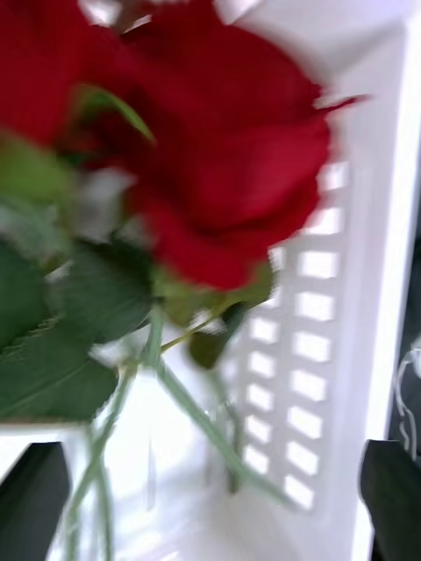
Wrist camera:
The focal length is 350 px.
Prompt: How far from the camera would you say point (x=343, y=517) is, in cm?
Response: 20.3 centimetres.

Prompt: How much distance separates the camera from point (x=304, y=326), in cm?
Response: 21.2 centimetres.

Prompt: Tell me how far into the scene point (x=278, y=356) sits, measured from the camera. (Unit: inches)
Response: 9.2 inches.

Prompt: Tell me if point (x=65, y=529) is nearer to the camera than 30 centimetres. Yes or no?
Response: Yes.

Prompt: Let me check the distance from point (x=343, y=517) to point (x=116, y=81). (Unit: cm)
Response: 25.3 centimetres.

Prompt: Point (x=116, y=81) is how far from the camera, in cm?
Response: 11.7 centimetres.

